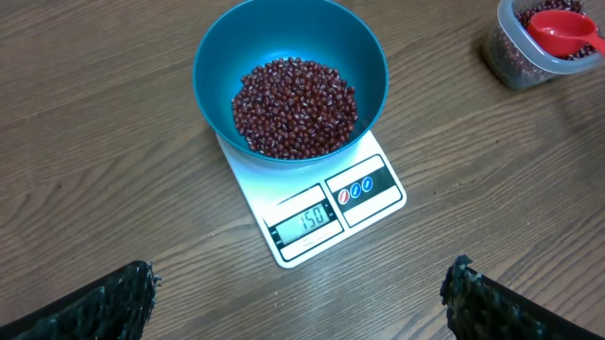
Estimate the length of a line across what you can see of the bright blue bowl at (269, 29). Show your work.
Actual size ≈ 16.8 cm
Opposite edges: (194, 81), (388, 81)
Size in the image = 388 - 194 = 194 px
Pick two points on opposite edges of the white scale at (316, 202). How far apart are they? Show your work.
Actual size ≈ 15.2 cm
Opposite edges: (249, 204), (376, 141)
Size in the image = √((376 - 249)² + (204 - 141)²) = 142 px
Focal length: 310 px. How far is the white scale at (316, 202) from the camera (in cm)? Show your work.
Depth = focal length · actual size / size in the image = 310 · 15.2 / 142 = 33.2 cm
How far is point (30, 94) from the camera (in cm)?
36.3
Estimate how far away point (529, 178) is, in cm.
35.9
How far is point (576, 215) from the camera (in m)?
0.349
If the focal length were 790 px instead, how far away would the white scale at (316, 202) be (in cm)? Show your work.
Depth = focal length · actual size / size in the image = 790 · 15.2 / 142 = 84.6 cm
